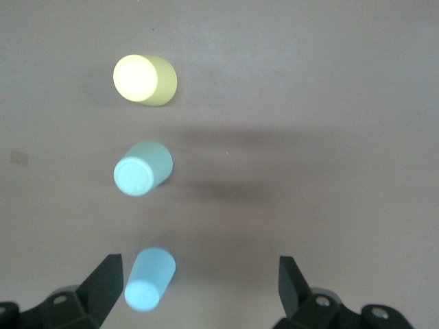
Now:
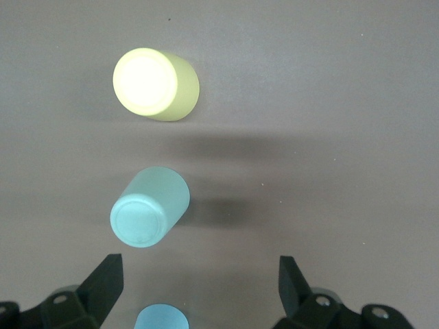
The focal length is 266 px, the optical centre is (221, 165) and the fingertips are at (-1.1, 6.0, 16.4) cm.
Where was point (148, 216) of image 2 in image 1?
[140, 172]
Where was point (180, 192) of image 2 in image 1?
[166, 159]
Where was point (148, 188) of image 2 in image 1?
[142, 154]
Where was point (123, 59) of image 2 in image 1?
[120, 62]
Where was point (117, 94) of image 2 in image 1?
[116, 86]
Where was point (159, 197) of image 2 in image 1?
[149, 161]
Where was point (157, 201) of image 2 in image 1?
[147, 163]
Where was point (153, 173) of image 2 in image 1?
[145, 145]
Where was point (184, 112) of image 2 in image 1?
[165, 98]
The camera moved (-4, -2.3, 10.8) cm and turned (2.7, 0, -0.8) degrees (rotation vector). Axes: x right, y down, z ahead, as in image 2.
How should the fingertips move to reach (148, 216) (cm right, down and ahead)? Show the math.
Same point in image 1: (140, 172)
Lens distortion: small
With the camera's turn undone = (140, 172) rotated by (-2.7, 0, 0.8) degrees = (140, 183)
Disparity in y = 183 − 216 = -33 px
Pixels from centre = 183 − 165 = 18 px
Depth = (focal length × move down − pixels from centre × move ahead) ÷ disparity = (266 × (-2.3) − 18 × 10.8) ÷ (-33) = (-611.8 − 194.4) ÷ (-33) = -806.2 ÷ (-33) = 24.4 cm
Right of the camera = (x − centre x) × depth ÷ focal length = (148 − 221) × 24.4 ÷ 266 = -6.7 cm
Down from the camera = (y − centre y) × depth ÷ focal length = (216 − 165) × 24.4 ÷ 266 = 4.7 cm
Offset = (right, down, depth) − fingertips = (-6.7, 4.7, 24.4) − (-1.1, 6.0, 16.4) = (-5.6, -1.3, 8.0) cm
Is that point where the fingertips would close? no
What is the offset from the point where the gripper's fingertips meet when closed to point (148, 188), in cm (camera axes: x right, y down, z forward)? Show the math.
Same point in image 1: (142, 154)
Lens distortion: small
With the camera's turn undone = (142, 154) rotated by (-2.7, 0, 0.8) degrees = (142, 165)
Disparity in y = 165 − 188 = -23 px
Pixels from centre = 165 − 165 = 0 px
Depth = (focal length × move down − pixels from centre × move ahead) ÷ disparity = (266 × (-2.3) − 0 × 10.8) ÷ (-23) = (-611.8 − 0) ÷ (-23) = -611.8 ÷ (-23) = 26.6 cm
Right of the camera = (x − centre x) × depth ÷ focal length = (148 − 221) × 26.6 ÷ 266 = -7.3 cm
Down from the camera = (y − centre y) × depth ÷ focal length = (188 − 165) × 26.6 ÷ 266 = 2.3 cm
Offset = (right, down, depth) − fingertips = (-7.3, 2.3, 26.6) − (-1.1, 6.0, 16.4) = (-6.2, -3.7, 10.2) cm
Is that point where the fingertips would close? no
